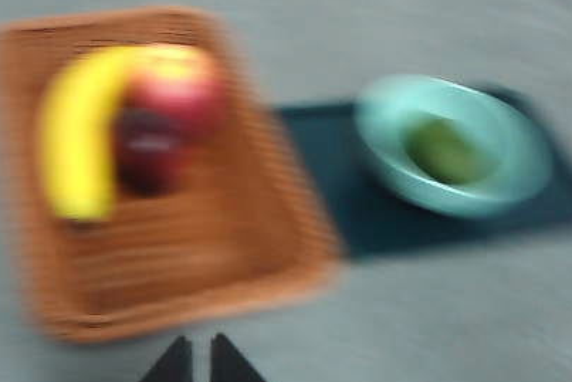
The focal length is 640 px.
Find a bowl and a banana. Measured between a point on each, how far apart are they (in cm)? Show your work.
Bowl: at (395, 102), depth ≈ 53.4 cm
Banana: at (80, 105), depth ≈ 49.4 cm
Offset in the image plane ≈ 25.3 cm
Depth offset = 53.4 - 49.4 = 4.0 cm
Distance = √(offset in the image plane² + depth offset²) = √(25.3² + 4.0²) = 25.6 cm
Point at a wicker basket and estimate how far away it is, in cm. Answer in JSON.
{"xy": [240, 240], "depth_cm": 47.8}
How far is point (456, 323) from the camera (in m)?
0.46
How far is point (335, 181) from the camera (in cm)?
53.4
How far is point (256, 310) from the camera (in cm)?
45.4
